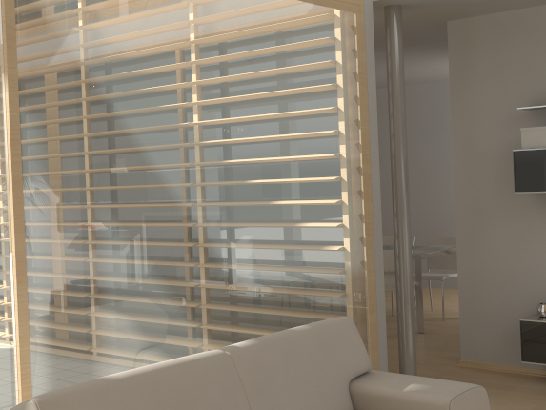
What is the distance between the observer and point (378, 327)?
5.68 meters

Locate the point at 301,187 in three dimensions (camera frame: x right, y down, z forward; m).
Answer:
(0.17, -0.11, 5.09)

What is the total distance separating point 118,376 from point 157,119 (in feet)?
5.12

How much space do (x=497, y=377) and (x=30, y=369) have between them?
3.72 m

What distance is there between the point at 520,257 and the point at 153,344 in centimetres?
318

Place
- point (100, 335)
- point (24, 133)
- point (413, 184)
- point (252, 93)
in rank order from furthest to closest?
point (413, 184), point (252, 93), point (100, 335), point (24, 133)

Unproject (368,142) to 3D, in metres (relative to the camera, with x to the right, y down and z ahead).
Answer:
(0.64, -0.42, 5.62)

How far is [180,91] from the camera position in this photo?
436 centimetres

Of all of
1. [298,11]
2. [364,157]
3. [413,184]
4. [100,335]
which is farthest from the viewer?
[413,184]

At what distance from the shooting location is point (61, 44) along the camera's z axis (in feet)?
12.5

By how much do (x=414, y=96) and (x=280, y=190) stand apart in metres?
6.61

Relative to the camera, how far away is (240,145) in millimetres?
4692

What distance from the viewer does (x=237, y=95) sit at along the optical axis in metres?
4.68

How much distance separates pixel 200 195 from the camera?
4461 mm

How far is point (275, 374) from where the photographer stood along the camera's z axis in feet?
11.7

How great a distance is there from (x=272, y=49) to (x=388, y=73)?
1.25 meters

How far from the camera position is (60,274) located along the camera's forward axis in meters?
3.81

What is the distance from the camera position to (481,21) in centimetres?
634

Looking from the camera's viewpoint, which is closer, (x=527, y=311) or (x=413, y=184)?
(x=527, y=311)

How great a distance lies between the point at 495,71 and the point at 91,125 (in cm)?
350

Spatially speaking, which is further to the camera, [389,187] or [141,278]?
[389,187]

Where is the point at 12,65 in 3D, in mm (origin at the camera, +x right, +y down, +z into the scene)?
(-1109, -597, 3636)

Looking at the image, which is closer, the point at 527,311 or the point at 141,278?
the point at 141,278
